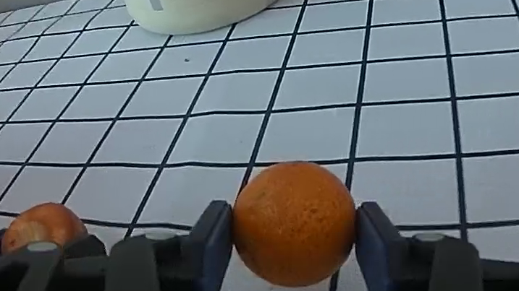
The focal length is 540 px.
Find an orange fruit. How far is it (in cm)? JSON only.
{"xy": [293, 227], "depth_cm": 12.1}
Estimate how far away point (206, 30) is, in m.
0.37
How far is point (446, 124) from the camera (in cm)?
24.1
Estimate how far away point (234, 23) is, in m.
0.37
